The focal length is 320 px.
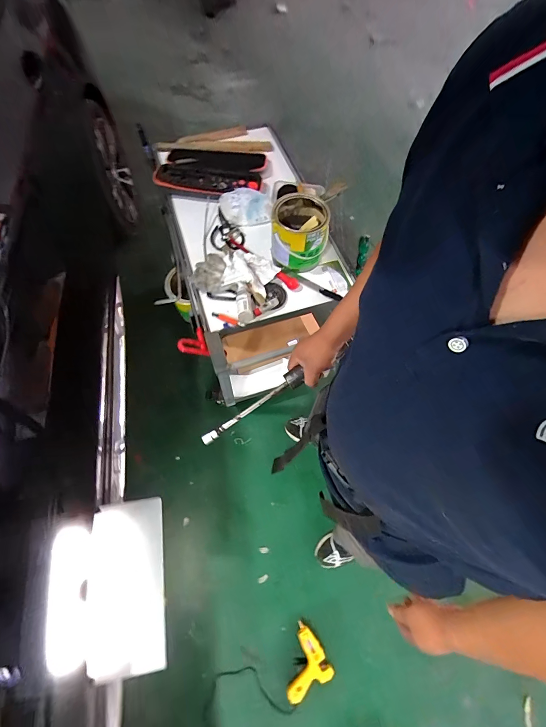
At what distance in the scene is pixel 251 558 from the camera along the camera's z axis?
125.0 cm

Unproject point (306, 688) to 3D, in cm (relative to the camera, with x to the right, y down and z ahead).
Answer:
(10.8, 105.9, 104.7)

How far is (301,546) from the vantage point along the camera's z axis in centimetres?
129.7

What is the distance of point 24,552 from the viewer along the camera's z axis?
4.024 feet

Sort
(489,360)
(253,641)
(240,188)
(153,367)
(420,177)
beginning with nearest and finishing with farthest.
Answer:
(489,360) → (420,177) → (240,188) → (253,641) → (153,367)

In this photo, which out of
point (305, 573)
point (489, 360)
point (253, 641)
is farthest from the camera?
point (305, 573)

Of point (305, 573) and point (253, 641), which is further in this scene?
point (305, 573)

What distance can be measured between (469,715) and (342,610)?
48.2cm

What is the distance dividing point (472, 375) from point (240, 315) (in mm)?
729

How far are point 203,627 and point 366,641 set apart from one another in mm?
596

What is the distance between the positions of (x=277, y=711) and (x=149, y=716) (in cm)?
40.9

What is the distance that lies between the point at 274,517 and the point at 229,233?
1.107 m

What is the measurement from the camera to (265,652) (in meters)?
1.105

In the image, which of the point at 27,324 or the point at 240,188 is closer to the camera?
the point at 240,188

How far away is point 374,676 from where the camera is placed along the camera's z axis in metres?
1.115

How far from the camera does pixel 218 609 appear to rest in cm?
117.3

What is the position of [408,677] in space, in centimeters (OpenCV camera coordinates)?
(47.4, 110.4, 112.9)

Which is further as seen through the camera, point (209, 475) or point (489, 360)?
point (209, 475)

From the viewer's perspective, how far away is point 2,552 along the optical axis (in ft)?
3.857

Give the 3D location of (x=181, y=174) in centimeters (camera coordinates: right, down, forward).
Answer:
(-30.9, -63.6, 108.3)

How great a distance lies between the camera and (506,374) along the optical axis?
18.2 centimetres

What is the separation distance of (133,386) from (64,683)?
1062 millimetres

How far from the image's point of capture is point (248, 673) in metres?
1.083
